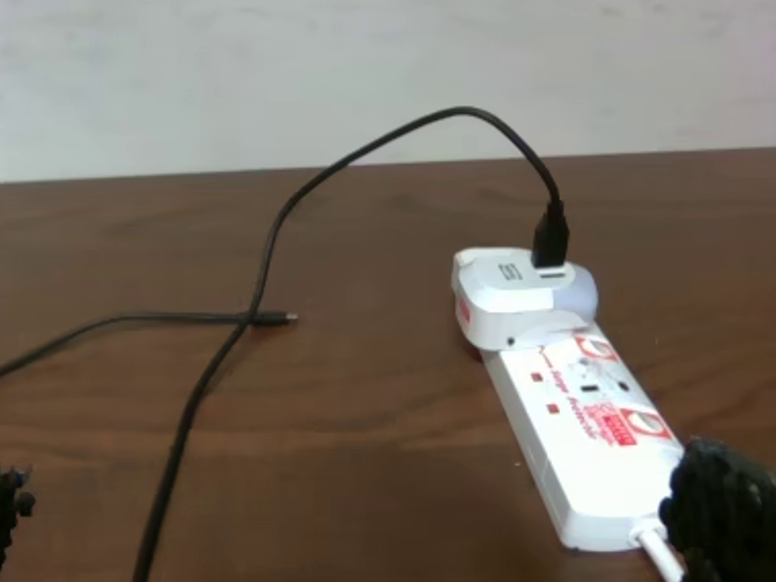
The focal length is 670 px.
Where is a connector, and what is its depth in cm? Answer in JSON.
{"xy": [550, 231], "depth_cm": 34.3}
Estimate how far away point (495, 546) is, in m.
0.272
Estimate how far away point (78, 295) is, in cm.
44.8
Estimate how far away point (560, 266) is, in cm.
35.5
